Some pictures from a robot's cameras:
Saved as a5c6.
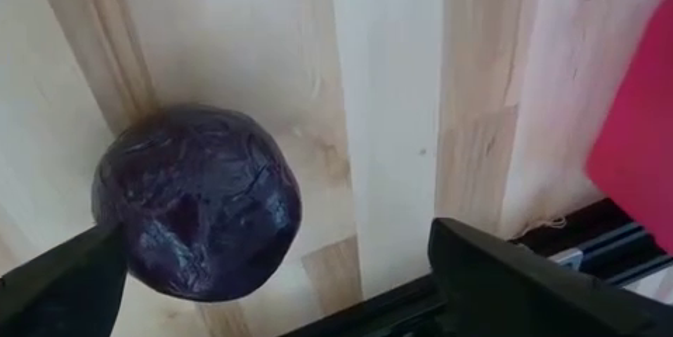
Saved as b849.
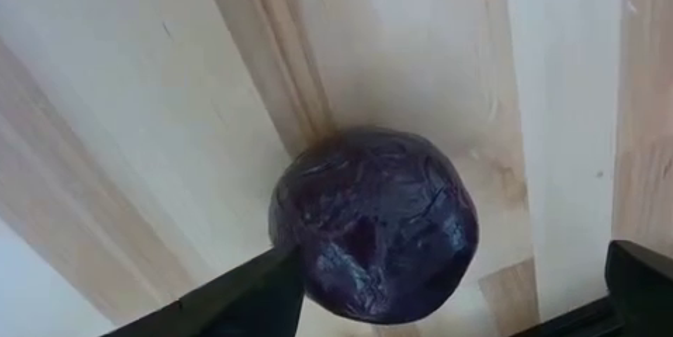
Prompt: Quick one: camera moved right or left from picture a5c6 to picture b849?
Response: left

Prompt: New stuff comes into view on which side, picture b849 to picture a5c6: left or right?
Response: right

